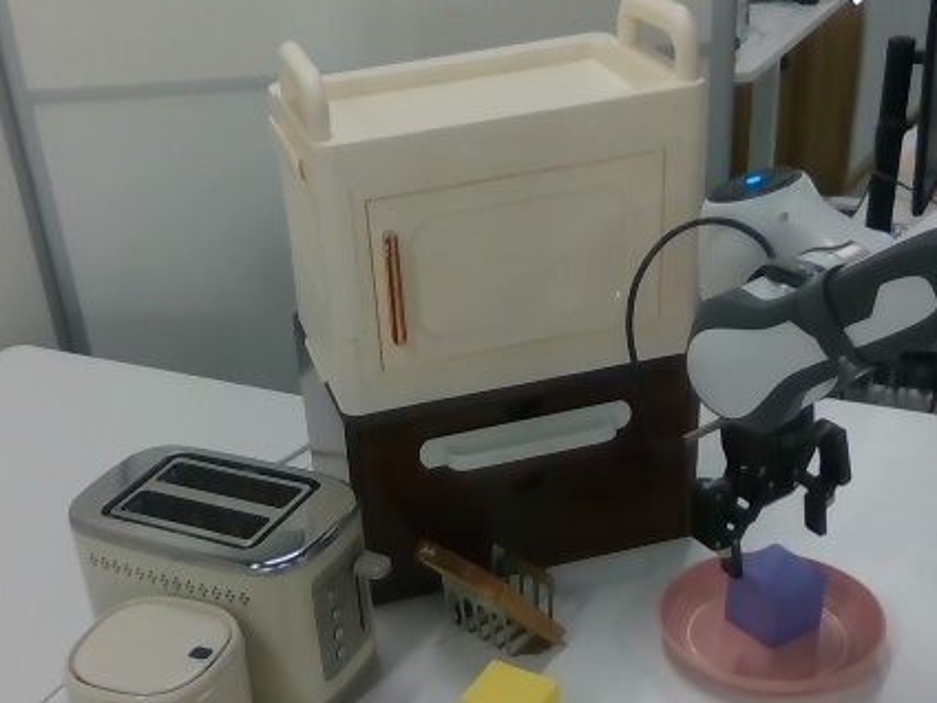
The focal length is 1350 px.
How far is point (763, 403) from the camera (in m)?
0.910
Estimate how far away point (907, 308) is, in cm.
78.9
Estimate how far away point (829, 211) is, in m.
0.964
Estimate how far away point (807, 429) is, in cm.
108.6
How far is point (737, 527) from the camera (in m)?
1.135
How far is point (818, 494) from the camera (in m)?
1.161
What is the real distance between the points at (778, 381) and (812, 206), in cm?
15.7
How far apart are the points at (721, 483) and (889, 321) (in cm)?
32.7
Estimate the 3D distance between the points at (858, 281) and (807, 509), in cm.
41.4
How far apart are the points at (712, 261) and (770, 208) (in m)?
0.061
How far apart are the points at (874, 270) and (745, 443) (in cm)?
30.4
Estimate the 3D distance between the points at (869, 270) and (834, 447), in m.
0.365
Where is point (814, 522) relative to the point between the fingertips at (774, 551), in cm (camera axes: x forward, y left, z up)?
0.3, -3.6, 2.5
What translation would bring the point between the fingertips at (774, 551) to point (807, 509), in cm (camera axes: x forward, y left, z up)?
0.4, -3.0, 3.7
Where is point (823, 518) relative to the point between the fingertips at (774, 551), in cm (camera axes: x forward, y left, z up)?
-0.8, -4.0, 2.9
